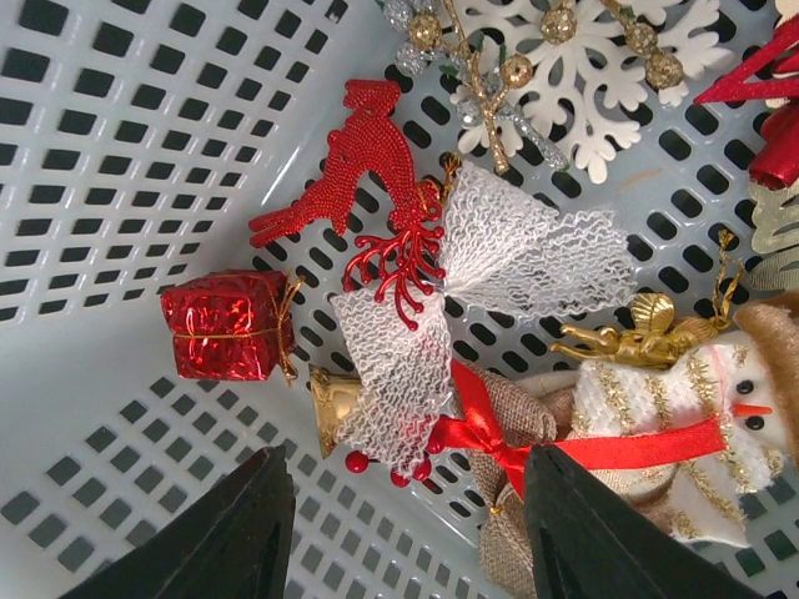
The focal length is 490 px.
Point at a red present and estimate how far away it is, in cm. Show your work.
Position in the image: (229, 318)
Endpoints: (167, 324), (290, 326)
Span in the image = sqrt((290 - 167)^2 + (326 - 324)^2) = 123 px
Actual span ≈ 4.2 cm
Distance from the camera = focal length * actual span / span in the image = 490 * 4.2 / 123 = 16.7 cm
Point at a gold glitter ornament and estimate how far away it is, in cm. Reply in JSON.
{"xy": [517, 69], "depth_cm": 12.7}
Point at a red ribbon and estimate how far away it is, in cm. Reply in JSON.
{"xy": [478, 433], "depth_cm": 16.1}
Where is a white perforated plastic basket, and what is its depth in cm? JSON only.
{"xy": [165, 121], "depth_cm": 12.6}
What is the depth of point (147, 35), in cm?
10.5
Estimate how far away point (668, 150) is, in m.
0.14
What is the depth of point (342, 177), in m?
0.16
